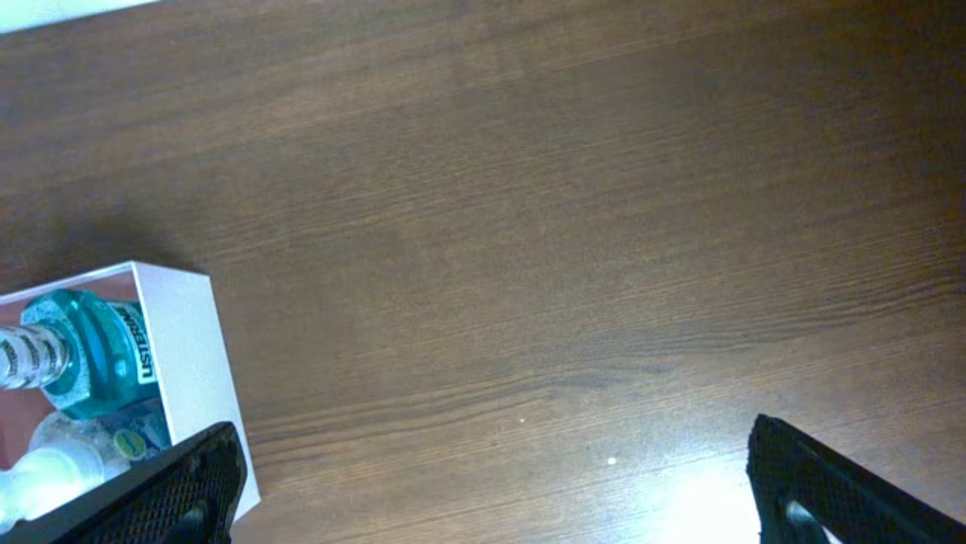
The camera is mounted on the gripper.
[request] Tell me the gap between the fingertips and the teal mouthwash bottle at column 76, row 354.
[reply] About 29.4 centimeters from the teal mouthwash bottle at column 76, row 354.
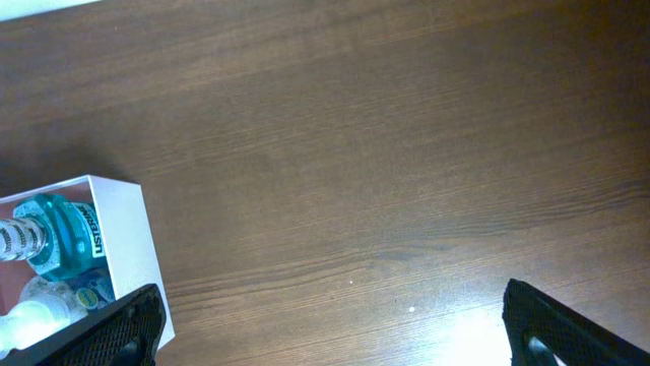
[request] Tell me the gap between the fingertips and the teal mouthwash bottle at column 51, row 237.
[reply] About 29.4 centimeters from the teal mouthwash bottle at column 51, row 237.
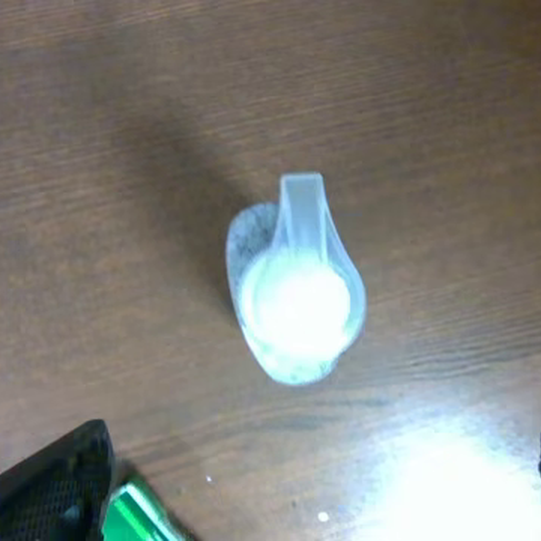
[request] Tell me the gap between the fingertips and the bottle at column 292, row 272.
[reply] About 6.5 centimeters from the bottle at column 292, row 272.
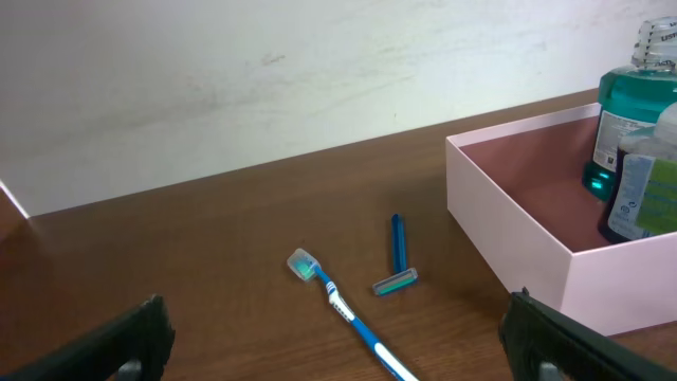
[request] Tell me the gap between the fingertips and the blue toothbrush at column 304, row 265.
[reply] About 26.5 centimeters from the blue toothbrush at column 304, row 265.
